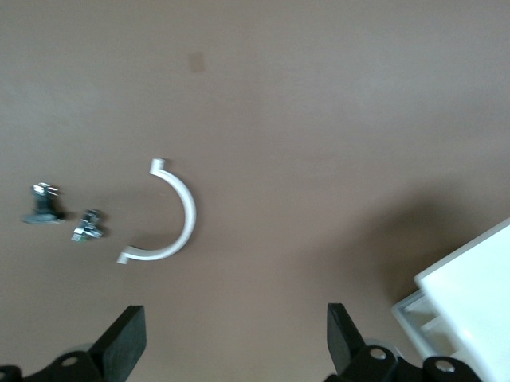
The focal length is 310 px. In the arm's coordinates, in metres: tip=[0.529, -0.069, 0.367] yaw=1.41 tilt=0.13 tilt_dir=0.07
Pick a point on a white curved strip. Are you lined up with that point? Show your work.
White curved strip: pixel (130, 252)
Going straight down, the gripper lands at: (244, 184)
Gap right in the picture ≈ -0.201 m
Gap up in the picture ≈ -0.113 m
Picture right, in the arm's axes = (cos(yaw), sin(yaw)) = (cos(1.41), sin(1.41)) = (0.160, 0.987)
Picture up, in the arm's axes = (-sin(yaw), cos(yaw)) = (-0.987, 0.160)
Move = gap right × picture right + gap up × picture up = -0.201 × (0.160, 0.987) + (-0.113) × (-0.987, 0.160) = (0.079, -0.216) m
Target = tip + move = (0.529, -0.069) + (0.079, -0.216) = (0.608, -0.285) m
Length of the move = √(0.079² + (-0.216)²) = 0.230 m
Lined up (within 0.02 m)? 0.230 ≥ 0.02, so no
